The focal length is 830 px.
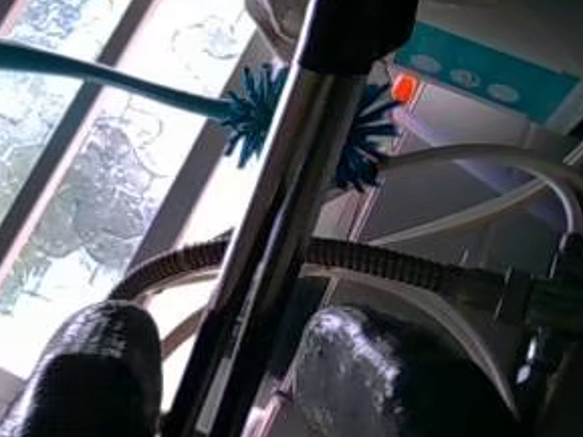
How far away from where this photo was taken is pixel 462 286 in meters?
0.377

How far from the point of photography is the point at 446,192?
544 mm

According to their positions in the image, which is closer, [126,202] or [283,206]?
[283,206]

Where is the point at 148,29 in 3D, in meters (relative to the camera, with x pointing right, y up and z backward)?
(-0.117, 0.153, -0.656)

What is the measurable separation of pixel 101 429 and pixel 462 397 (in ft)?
0.105

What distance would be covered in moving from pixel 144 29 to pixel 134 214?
150mm

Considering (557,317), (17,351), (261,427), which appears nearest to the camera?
(557,317)

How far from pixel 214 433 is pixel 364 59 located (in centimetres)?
4.9

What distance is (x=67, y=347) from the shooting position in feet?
0.270

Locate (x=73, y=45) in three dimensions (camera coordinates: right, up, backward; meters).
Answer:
(-0.182, 0.145, -0.665)

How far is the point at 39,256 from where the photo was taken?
25.36 inches

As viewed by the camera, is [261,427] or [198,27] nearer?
[261,427]

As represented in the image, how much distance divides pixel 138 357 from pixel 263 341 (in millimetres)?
17

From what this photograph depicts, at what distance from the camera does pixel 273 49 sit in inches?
24.31

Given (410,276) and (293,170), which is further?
(410,276)

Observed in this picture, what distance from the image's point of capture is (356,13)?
0.088m

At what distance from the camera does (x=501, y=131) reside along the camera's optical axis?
0.571m

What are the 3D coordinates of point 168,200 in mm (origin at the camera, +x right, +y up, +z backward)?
(-93, 13, -599)

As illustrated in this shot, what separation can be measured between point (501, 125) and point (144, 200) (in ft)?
0.899

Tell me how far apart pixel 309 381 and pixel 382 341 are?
2.0 centimetres

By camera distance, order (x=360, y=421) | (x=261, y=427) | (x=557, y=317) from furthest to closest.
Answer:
(x=261, y=427) > (x=557, y=317) > (x=360, y=421)

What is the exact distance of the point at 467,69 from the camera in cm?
52.3

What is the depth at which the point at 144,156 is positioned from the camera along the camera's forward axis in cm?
65.1
